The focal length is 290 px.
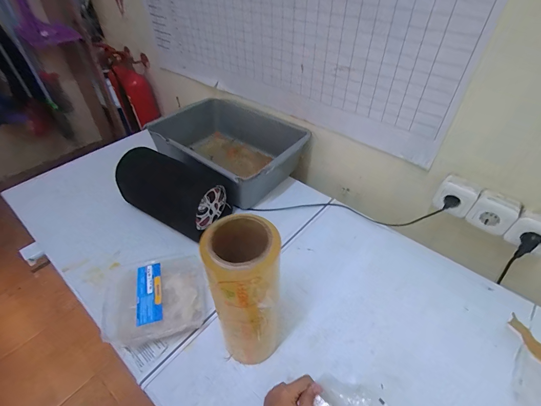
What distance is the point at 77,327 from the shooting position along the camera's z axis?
152.6cm

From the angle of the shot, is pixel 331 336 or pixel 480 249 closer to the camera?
pixel 331 336

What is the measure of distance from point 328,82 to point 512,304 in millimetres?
693

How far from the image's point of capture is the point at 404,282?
27.11 inches

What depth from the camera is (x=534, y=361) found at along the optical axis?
56.1cm

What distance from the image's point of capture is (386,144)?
0.792m

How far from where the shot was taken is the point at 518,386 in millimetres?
532

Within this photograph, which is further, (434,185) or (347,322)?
(434,185)

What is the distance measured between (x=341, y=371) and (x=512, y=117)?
0.594 metres

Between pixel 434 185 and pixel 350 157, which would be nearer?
pixel 434 185

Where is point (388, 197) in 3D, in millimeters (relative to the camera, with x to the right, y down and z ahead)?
(370, -18, 908)

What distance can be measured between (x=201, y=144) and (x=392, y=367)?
90.1 cm

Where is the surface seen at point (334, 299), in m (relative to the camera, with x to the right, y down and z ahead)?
(0.146, 0.219, 0.659)

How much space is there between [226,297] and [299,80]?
0.695 metres

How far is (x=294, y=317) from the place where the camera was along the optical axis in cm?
61.4

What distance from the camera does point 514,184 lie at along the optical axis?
2.065 feet

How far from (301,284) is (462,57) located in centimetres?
58.1

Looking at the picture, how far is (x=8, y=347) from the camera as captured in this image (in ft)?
4.705

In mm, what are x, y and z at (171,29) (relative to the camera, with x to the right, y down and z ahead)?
(-386, -675, 1126)

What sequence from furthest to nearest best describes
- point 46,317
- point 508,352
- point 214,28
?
point 46,317 → point 214,28 → point 508,352

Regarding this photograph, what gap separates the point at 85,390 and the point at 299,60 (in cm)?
161.5

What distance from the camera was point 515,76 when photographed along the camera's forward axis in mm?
538

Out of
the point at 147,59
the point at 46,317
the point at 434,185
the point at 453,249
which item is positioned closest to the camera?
the point at 434,185
